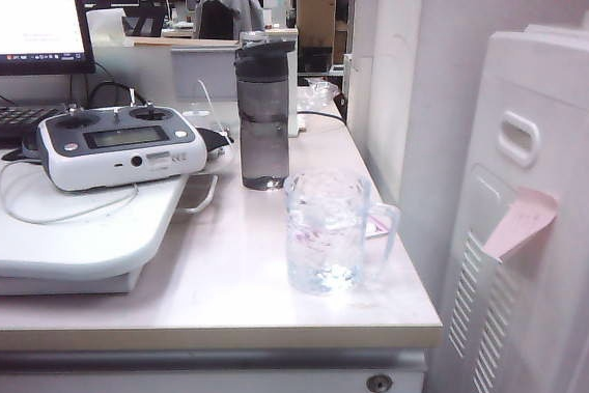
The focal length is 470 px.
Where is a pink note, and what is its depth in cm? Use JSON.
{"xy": [531, 213], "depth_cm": 44.0}
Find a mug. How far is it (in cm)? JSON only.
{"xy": [330, 207], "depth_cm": 39.6}
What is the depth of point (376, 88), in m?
0.80
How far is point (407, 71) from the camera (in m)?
0.61
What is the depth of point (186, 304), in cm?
43.0
